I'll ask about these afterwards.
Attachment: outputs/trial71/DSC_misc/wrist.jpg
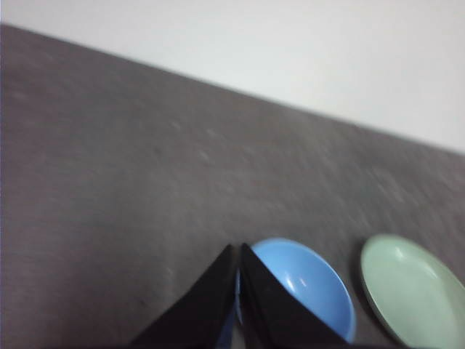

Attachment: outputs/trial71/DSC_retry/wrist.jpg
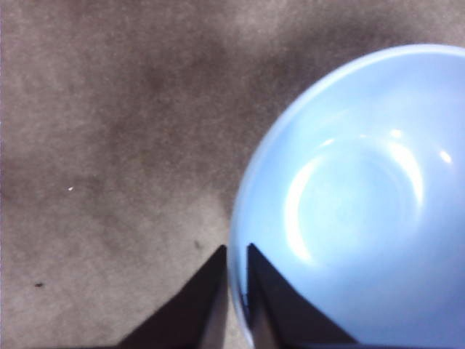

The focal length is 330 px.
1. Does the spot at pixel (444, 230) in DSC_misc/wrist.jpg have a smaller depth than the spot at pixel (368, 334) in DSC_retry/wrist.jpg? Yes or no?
no
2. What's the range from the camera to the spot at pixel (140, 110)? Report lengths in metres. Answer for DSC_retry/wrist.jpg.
0.151 m
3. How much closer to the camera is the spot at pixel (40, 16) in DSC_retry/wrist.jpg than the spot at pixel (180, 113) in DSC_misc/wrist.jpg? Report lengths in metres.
0.468 m
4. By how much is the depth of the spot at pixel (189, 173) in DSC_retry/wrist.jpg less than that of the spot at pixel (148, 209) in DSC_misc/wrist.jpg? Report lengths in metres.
0.269 m
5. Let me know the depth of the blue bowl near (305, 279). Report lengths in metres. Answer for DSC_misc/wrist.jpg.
0.406 m
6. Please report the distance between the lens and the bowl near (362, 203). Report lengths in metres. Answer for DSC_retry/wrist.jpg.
0.158 m
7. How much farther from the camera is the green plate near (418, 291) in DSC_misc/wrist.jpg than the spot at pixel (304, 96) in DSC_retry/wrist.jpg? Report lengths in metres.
0.401 m
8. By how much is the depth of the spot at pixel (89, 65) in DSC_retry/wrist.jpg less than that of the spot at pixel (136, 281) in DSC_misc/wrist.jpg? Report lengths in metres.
0.208 m
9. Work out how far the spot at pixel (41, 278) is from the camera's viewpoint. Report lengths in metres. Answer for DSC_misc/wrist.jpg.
0.320 m
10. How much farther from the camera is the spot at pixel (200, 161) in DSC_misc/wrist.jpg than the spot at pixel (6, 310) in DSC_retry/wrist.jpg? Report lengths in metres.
0.380 m
